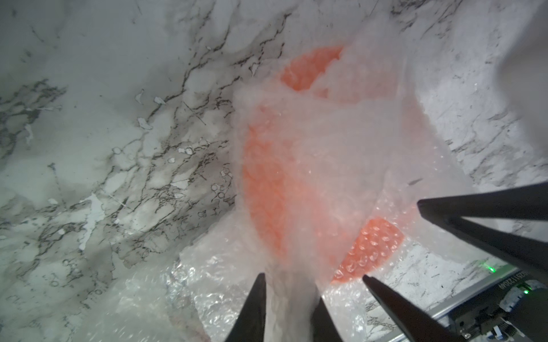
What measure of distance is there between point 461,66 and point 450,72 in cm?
1.0

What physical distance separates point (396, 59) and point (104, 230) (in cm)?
25.6

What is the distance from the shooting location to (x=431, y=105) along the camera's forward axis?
0.535 feet

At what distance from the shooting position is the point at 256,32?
126mm

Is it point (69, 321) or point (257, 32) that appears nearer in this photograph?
point (257, 32)

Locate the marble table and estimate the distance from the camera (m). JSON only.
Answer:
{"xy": [89, 89], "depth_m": 0.120}

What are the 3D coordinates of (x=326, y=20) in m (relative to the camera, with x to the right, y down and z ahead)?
(0.032, -0.099, 0.131)

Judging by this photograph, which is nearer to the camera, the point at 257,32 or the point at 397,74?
the point at 257,32

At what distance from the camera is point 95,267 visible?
15.6 cm

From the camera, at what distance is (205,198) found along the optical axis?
0.509 feet

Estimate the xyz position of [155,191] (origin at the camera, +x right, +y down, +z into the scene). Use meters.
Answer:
(-0.095, 0.012, 0.147)

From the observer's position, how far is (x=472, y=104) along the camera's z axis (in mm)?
169

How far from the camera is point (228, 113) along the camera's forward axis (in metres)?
0.14

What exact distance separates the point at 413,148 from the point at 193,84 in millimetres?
186

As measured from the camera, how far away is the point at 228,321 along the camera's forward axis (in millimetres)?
182

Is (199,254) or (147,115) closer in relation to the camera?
(147,115)

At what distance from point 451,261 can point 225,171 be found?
11.20 inches

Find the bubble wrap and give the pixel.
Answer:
(325, 141)

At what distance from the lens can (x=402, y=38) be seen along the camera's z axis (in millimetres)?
143
